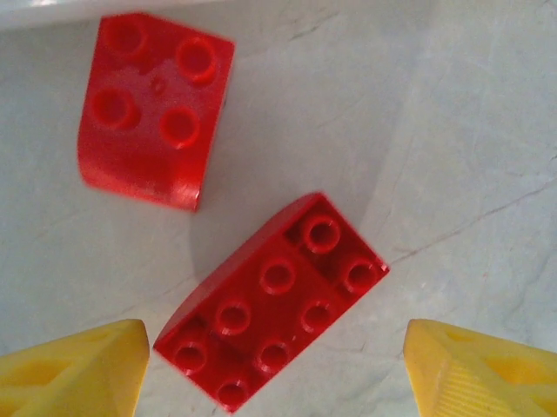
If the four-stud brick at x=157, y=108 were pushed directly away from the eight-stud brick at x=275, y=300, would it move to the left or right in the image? Left.
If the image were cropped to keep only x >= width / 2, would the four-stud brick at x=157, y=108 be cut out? Yes.
